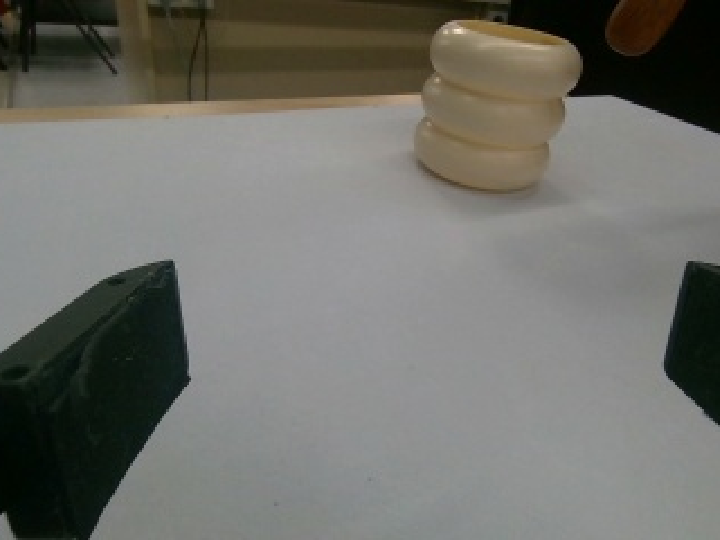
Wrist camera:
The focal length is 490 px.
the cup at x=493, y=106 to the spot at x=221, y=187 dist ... 18.2 centimeters
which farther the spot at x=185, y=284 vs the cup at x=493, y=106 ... the cup at x=493, y=106
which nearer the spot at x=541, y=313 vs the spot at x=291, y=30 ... the spot at x=541, y=313
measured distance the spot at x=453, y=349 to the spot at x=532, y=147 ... 18.7 centimeters
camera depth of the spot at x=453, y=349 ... 21.0 centimeters
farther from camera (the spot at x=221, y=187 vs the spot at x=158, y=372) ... the spot at x=221, y=187
